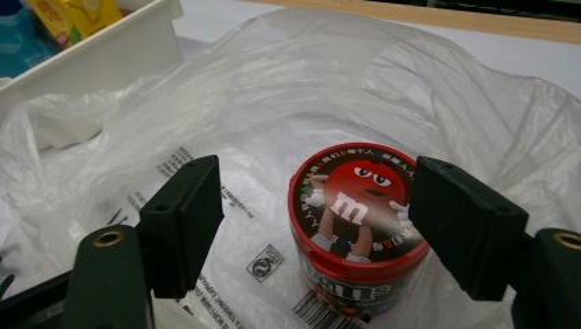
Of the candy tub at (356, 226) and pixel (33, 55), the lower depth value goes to the candy tub at (356, 226).
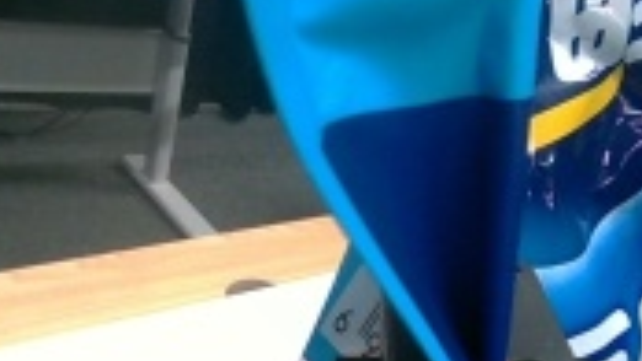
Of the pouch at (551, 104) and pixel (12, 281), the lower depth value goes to the pouch at (551, 104).
